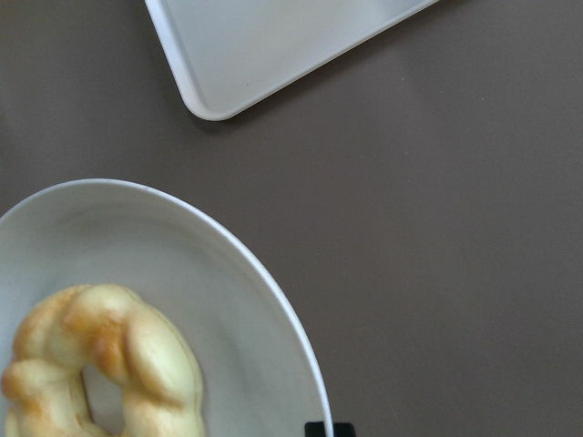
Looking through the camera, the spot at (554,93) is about 28.6 centimetres away.
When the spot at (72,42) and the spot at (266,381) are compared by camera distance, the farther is the spot at (72,42).
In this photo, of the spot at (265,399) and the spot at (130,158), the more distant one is the spot at (130,158).
